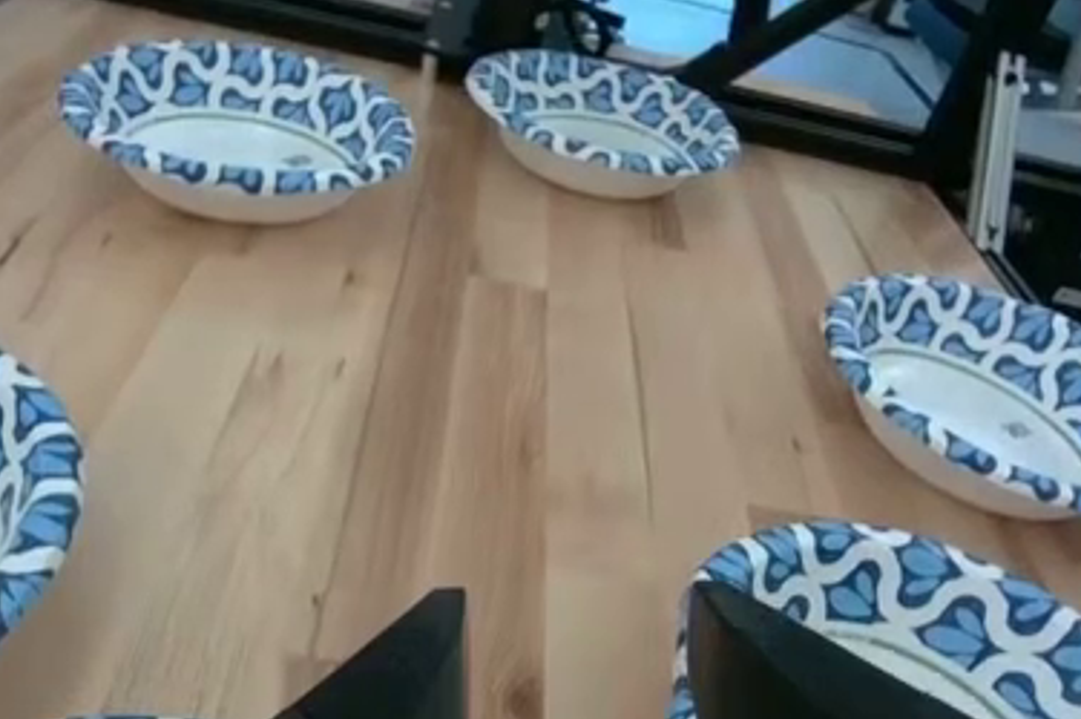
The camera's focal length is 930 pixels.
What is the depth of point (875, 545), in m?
0.33
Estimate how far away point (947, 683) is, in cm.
33.0
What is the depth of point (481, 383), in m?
0.42
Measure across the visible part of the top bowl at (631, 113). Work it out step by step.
Physical size ≈ 16.8 cm
Opposite edges: (476, 101), (735, 157)
Size in the image = √((735 - 476)² + (157 - 101)²) = 265 px
